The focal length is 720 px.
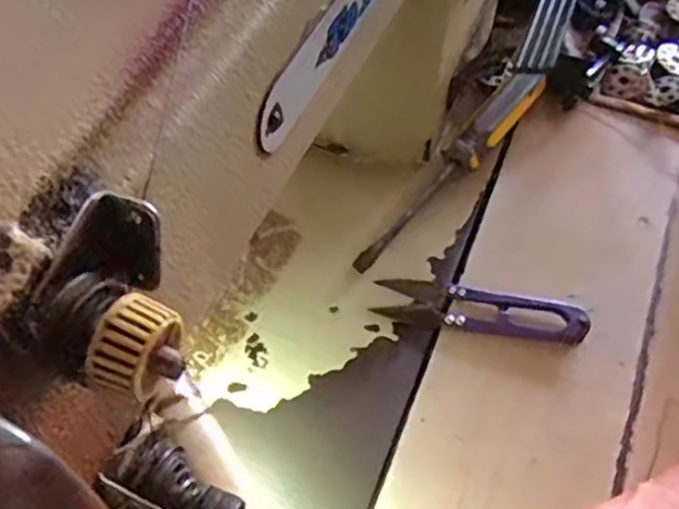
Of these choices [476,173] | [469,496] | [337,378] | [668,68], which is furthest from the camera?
[668,68]

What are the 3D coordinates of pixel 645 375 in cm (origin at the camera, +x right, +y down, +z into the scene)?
(14.4, 5.7, 33.6)

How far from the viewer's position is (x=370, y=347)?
339mm

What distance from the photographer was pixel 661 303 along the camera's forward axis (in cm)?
35.6

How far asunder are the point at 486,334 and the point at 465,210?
7.6 centimetres

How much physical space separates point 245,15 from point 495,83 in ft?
1.01

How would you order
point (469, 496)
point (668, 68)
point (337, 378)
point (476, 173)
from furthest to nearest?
point (668, 68) > point (476, 173) > point (337, 378) > point (469, 496)

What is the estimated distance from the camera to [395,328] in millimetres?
343

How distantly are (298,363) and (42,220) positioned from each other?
22.9 cm

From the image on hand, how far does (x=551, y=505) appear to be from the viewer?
0.970ft

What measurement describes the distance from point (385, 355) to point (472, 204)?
0.338ft

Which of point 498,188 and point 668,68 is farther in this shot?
point 668,68

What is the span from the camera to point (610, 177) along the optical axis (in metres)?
0.40

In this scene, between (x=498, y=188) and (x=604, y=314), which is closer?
(x=604, y=314)

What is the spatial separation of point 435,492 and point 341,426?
49 millimetres

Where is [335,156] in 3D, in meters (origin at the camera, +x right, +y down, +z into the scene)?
(-0.002, -0.054, 0.399)

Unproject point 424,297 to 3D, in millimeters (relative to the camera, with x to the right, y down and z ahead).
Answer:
(41, 21, 349)

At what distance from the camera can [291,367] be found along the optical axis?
332 millimetres

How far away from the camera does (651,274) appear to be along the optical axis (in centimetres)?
36.3

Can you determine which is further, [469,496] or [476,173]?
[476,173]

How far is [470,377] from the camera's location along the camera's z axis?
329 mm

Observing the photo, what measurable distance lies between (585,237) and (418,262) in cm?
9.2

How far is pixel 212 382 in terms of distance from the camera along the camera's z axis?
0.33 metres
